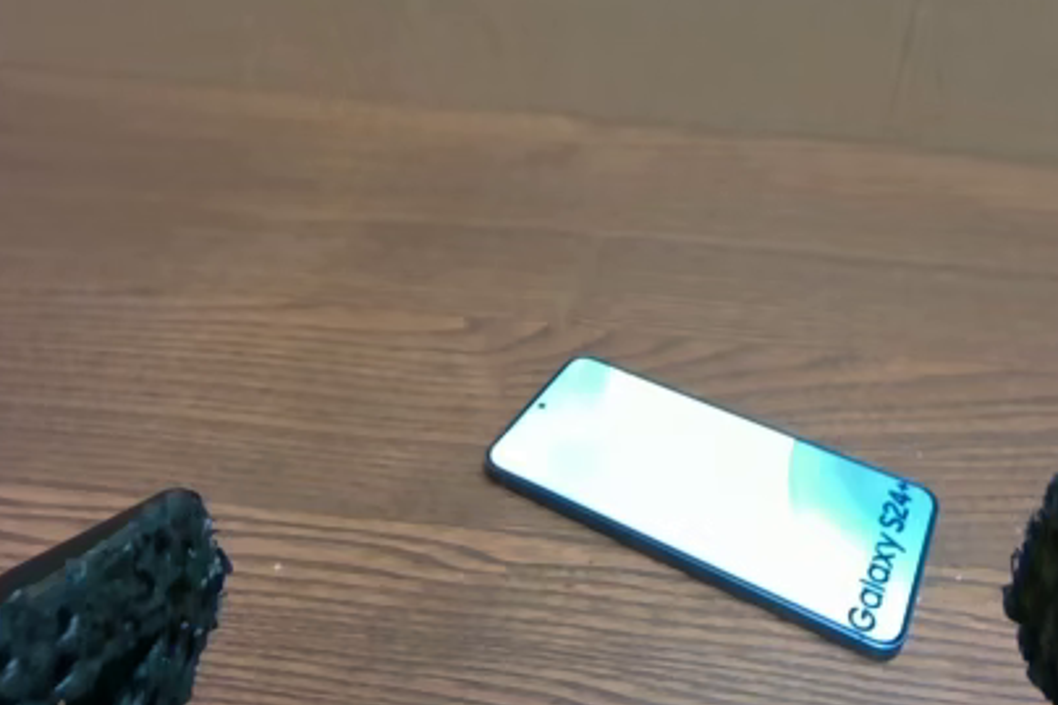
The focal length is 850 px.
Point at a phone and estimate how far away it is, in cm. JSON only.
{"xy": [797, 525], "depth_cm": 30.1}
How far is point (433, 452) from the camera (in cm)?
33.0
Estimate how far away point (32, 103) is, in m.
0.577
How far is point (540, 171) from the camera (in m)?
0.543
